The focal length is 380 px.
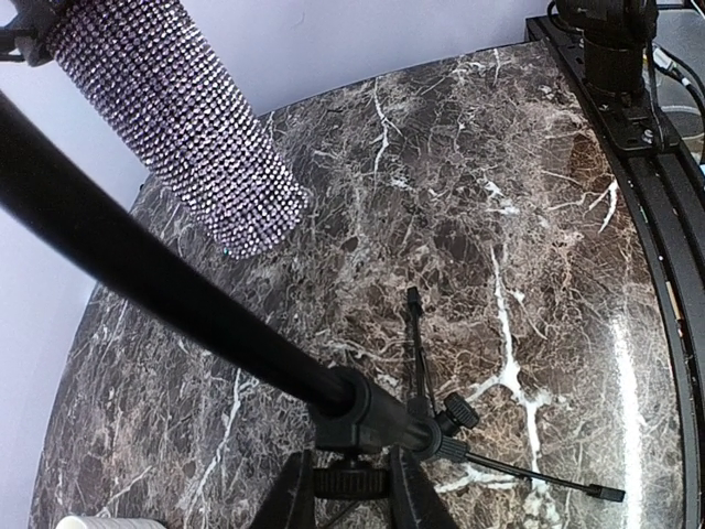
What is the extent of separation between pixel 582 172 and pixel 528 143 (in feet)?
0.200

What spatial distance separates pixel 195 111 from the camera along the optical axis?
0.087 meters

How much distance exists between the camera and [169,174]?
9.6 cm

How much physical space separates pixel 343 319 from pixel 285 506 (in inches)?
9.21

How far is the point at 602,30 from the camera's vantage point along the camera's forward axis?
218mm

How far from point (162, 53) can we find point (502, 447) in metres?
0.247

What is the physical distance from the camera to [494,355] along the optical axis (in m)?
0.231

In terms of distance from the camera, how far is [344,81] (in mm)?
572

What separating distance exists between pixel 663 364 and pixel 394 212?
9.82 inches

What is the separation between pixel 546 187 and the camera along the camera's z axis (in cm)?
27.7

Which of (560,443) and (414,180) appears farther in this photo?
(414,180)

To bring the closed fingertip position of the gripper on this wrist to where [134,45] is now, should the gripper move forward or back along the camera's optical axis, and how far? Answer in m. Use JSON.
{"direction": "back", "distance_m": 0.021}

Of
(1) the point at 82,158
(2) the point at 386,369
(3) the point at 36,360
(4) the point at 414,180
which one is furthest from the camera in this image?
(1) the point at 82,158

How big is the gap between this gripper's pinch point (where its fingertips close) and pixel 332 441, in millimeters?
16

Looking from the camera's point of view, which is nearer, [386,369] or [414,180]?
[386,369]

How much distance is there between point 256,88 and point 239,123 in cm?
58.8

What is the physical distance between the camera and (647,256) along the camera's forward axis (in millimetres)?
210

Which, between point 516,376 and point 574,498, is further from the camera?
point 516,376

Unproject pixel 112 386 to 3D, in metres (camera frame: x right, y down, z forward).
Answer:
(-0.276, 0.144, 0.380)

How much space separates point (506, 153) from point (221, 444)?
0.356 meters

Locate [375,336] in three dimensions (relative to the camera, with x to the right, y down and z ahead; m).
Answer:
(0.024, 0.052, 0.277)

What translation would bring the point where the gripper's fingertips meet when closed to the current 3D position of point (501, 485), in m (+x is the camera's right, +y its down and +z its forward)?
(0.092, 0.076, 0.092)

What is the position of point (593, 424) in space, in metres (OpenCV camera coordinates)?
(0.149, 0.095, 0.178)

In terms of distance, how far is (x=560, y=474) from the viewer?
6.79 inches

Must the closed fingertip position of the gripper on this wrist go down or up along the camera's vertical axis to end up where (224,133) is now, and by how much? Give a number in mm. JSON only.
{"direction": "up", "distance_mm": 90}

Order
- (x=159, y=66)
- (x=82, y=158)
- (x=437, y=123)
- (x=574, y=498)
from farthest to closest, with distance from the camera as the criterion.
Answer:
1. (x=82, y=158)
2. (x=437, y=123)
3. (x=574, y=498)
4. (x=159, y=66)

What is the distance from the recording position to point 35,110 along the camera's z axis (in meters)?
0.458
